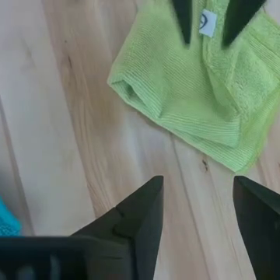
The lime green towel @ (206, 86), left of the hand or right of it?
right
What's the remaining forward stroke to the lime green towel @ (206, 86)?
138 mm
